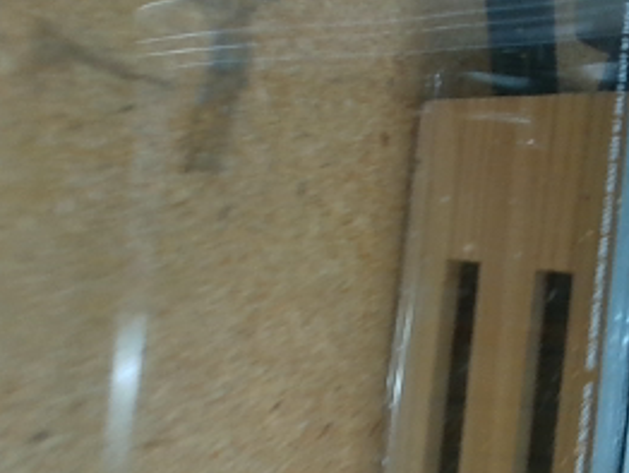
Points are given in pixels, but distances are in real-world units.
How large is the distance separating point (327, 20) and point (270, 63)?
23 mm

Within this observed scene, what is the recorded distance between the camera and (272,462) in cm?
17.6

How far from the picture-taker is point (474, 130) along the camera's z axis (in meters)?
0.20

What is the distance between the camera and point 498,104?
19.3 centimetres

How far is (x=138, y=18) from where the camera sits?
0.450 feet

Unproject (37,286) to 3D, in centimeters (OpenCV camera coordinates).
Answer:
(-4.8, 0.9, 12.7)

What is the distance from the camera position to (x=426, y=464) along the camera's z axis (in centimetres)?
20.2

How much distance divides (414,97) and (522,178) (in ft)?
0.13

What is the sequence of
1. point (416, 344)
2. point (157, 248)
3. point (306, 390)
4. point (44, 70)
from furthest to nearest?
point (416, 344), point (306, 390), point (157, 248), point (44, 70)

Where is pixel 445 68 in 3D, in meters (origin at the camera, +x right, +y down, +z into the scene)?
(0.038, -0.049, 0.217)

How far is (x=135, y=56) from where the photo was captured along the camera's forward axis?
0.14 meters

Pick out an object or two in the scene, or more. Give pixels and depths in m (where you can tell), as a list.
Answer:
- wooden table [37, 318]: 0.127 m
- glass pane [181, 222]

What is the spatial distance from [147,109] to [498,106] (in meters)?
0.10

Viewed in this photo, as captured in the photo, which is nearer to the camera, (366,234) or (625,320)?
(625,320)

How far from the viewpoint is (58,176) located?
12.8 cm

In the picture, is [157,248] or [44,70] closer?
[44,70]

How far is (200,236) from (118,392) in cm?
3.5

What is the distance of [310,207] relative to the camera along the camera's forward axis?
0.18 meters
